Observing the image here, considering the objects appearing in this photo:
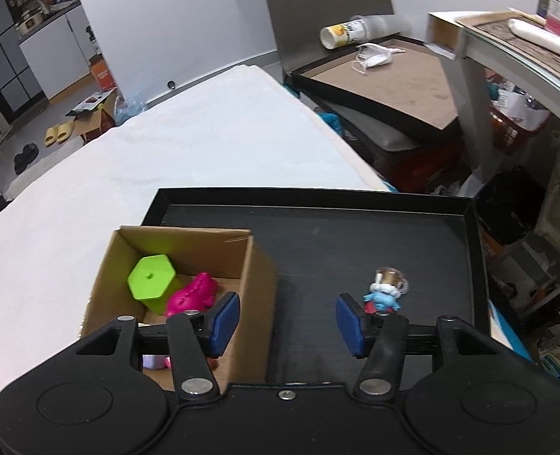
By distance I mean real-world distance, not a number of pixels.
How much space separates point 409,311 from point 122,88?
1553 millimetres

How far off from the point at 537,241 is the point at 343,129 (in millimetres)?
645

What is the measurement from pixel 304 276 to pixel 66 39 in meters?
2.633

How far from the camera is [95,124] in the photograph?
48.45 inches

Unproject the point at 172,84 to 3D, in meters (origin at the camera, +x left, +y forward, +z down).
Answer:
(0.563, 1.378, -0.739)

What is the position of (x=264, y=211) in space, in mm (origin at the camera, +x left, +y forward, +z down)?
(19, 370, -20)

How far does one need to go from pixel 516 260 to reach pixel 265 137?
80.2cm

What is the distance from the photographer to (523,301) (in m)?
0.640

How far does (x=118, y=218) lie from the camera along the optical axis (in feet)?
1.379

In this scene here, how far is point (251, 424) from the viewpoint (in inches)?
1.84

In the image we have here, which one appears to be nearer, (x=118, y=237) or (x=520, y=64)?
(x=520, y=64)

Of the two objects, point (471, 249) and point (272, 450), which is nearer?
point (272, 450)

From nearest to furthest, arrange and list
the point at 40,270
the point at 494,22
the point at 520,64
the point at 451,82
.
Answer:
the point at 520,64, the point at 494,22, the point at 451,82, the point at 40,270

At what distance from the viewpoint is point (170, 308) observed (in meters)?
0.271

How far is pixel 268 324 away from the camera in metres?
0.257

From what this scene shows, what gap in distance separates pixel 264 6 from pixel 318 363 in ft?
5.311

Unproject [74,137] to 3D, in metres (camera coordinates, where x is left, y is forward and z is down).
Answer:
(1.229, 1.452, -0.535)

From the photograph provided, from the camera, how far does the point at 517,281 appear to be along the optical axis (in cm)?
67.3

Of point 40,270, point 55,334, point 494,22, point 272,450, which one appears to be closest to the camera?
point 272,450

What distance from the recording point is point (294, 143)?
17.38 inches

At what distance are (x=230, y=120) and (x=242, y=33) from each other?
3.836ft

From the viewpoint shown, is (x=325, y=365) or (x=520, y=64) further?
(x=325, y=365)

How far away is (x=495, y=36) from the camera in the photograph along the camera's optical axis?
171mm
